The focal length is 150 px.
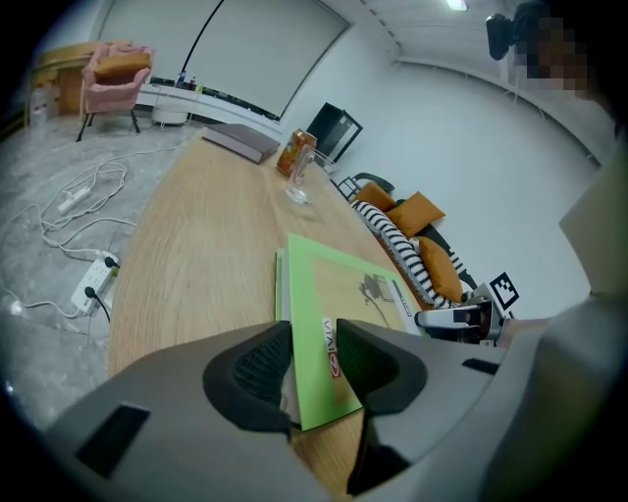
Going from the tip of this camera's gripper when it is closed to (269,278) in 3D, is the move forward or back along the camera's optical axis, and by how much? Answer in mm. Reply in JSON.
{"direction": "forward", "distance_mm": 35}

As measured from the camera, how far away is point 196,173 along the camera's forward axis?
176 millimetres

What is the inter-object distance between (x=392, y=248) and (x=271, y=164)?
3.342ft

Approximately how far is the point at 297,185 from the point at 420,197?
1.67 m

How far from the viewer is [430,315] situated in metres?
0.17

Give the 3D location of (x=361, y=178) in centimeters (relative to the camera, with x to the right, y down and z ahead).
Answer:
(72.2, -100.9, 197.7)

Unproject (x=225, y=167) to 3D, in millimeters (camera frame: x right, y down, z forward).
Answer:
(-158, -149, 229)

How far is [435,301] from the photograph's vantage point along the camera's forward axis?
775 millimetres

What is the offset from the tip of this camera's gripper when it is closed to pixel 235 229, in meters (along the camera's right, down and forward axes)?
(-0.096, -0.074, 0.048)

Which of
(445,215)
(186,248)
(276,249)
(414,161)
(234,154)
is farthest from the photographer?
(414,161)

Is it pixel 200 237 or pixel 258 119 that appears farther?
pixel 258 119

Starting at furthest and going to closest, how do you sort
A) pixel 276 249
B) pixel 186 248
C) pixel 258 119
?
1. pixel 258 119
2. pixel 276 249
3. pixel 186 248

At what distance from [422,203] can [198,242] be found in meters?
1.81

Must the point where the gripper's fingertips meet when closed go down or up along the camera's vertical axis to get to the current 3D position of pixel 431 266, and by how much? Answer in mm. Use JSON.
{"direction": "down", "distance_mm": 80}

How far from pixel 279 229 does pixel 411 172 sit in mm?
2073

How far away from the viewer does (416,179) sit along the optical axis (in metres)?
1.49

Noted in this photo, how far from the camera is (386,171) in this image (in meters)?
1.81

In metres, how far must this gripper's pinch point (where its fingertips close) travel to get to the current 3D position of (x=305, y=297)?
0.02

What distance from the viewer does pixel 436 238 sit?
127.3 centimetres

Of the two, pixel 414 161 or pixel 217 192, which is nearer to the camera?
pixel 217 192

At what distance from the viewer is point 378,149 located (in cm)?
189.8

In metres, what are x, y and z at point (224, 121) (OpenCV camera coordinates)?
(-1.376, -2.007, 1.697)

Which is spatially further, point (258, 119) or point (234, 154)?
point (258, 119)

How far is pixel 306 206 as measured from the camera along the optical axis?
30.6 cm

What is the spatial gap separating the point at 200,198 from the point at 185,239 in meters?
0.07

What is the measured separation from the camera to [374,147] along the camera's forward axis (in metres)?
1.95

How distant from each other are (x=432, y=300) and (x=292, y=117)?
306.6cm
